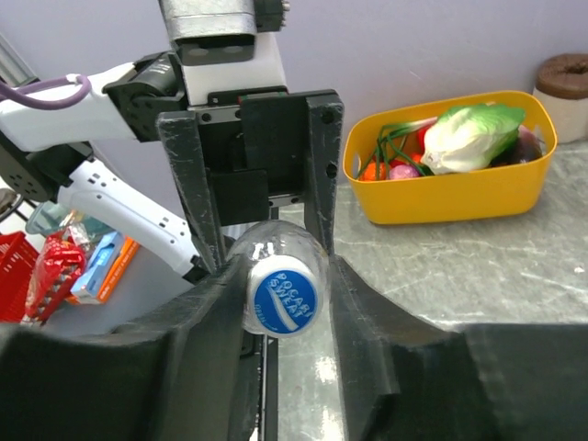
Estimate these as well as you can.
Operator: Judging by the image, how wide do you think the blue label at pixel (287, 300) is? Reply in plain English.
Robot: It's about 2.5cm across.
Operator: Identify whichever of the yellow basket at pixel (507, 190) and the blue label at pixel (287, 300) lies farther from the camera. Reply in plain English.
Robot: The yellow basket is further away.
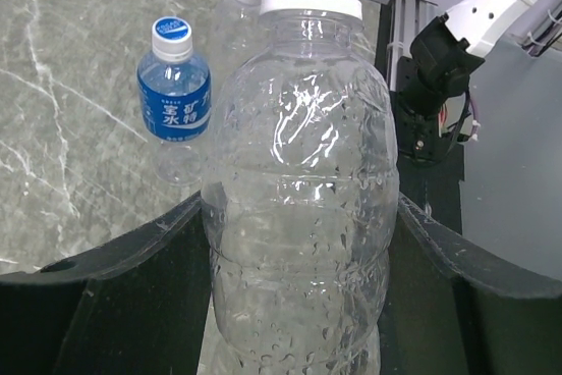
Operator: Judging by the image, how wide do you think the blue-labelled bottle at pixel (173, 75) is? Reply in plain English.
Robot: It's about 5.9cm across.
